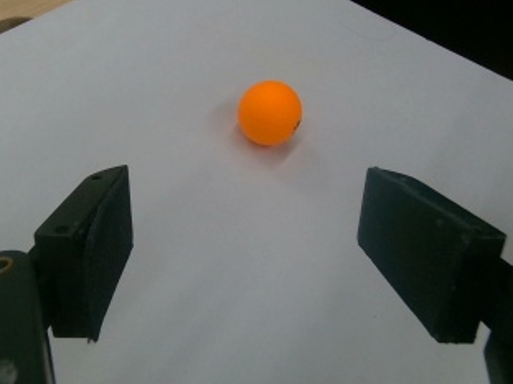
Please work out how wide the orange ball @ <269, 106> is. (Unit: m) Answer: 0.038 metres, roughly.
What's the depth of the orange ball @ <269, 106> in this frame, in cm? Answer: The camera is 21.4 centimetres from the orange ball @ <269, 106>.
